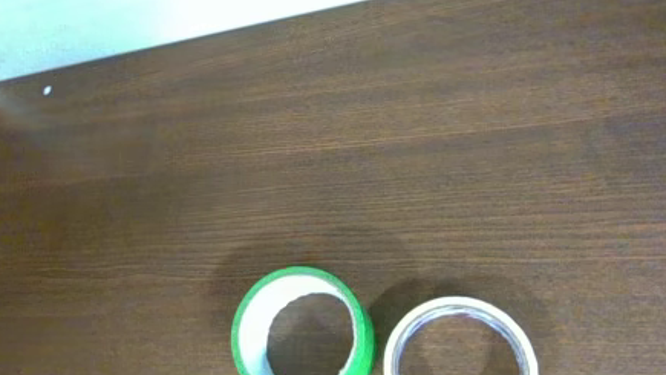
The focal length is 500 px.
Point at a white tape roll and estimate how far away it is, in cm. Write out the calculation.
Position in the image: (441, 306)
Endpoints: (385, 371), (538, 371)
Span in the image = 538 - 385 = 153 px
True span ~ 9.1 cm
Distance = focal length * true span / span in the image = 500 * 9.1 / 153 = 29.7 cm
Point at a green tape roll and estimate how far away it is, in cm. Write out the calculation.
Position in the image: (294, 282)
Endpoints: (231, 336), (372, 336)
Span in the image = 372 - 231 = 141 px
True span ~ 9.3 cm
Distance = focal length * true span / span in the image = 500 * 9.3 / 141 = 33.0 cm
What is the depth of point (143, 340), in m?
0.417
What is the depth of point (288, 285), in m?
0.352
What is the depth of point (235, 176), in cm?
43.7
